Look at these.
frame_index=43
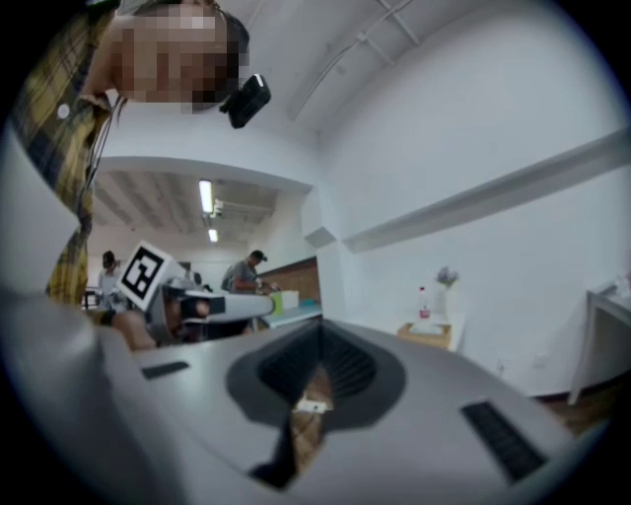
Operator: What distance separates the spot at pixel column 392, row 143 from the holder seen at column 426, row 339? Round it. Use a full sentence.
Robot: The real-world distance between the spot at pixel column 392, row 143 and the holder seen at column 426, row 339 is approximately 1.3 meters.
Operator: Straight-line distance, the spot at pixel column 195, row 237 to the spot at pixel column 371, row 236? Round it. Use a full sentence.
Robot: The actual distance between the spot at pixel column 195, row 237 and the spot at pixel column 371, row 236 is close to 6.8 meters.
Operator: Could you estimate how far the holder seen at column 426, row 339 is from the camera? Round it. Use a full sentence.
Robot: The image puts the holder seen at column 426, row 339 at a depth of 0.5 meters.
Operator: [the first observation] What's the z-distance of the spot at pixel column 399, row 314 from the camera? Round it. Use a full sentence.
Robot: The range from the camera to the spot at pixel column 399, row 314 is 1.0 meters.
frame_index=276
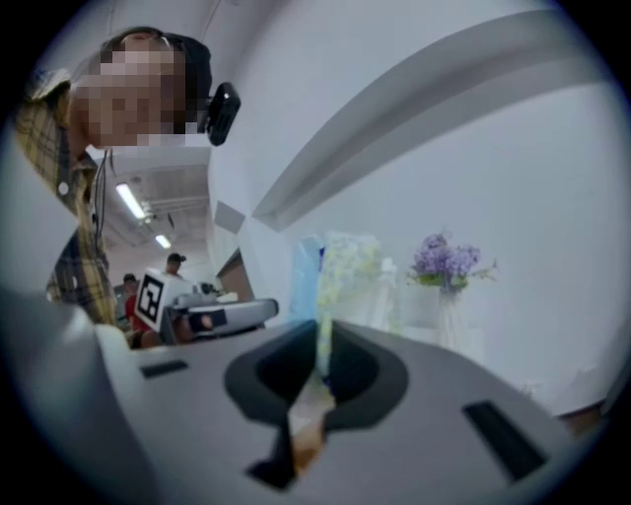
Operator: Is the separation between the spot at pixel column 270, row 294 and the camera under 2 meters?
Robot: Yep
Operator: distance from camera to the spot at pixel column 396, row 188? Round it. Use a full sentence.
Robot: The spot at pixel column 396, row 188 is at a depth of 0.4 meters.
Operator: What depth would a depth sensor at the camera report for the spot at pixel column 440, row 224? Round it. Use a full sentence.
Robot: The estimated depth of the spot at pixel column 440, row 224 from the camera is 0.3 meters.
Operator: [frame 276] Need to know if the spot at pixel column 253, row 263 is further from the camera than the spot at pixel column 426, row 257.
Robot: Yep
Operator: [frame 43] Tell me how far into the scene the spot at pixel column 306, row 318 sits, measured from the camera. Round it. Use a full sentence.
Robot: Along the camera's viewing axis, the spot at pixel column 306, row 318 is 1.6 meters out.
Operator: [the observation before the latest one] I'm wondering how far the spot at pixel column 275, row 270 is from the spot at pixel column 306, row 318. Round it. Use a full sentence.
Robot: The distance separating the spot at pixel column 306, row 318 and the spot at pixel column 275, row 270 is roughly 1.9 meters.
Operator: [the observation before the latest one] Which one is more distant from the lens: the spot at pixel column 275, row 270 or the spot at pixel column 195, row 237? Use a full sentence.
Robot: Of the spot at pixel column 275, row 270 and the spot at pixel column 195, row 237, the one with the larger depth is the spot at pixel column 195, row 237.
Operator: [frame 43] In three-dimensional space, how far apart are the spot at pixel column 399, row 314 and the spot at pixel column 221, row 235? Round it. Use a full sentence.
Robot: Going straight from the spot at pixel column 399, row 314 to the spot at pixel column 221, row 235 covers 6.1 meters.
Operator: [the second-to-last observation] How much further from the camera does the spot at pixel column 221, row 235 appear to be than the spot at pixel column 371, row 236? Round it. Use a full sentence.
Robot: Taking the spot at pixel column 371, row 236 as the reference, the spot at pixel column 221, row 235 is farther away by 3.8 meters.
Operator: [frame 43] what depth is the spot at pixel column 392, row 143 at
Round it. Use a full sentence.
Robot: The camera is separated from the spot at pixel column 392, row 143 by 1.0 meters.
